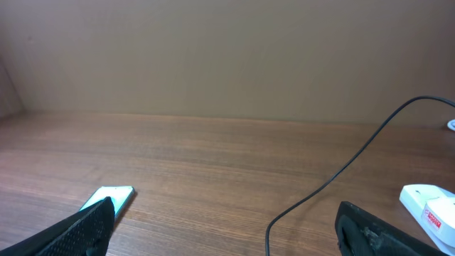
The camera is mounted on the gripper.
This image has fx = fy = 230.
the phone at (121, 194) depth along approach from the gripper tips (centimetres)	22.6
lateral correction for the phone at (121, 194)	left
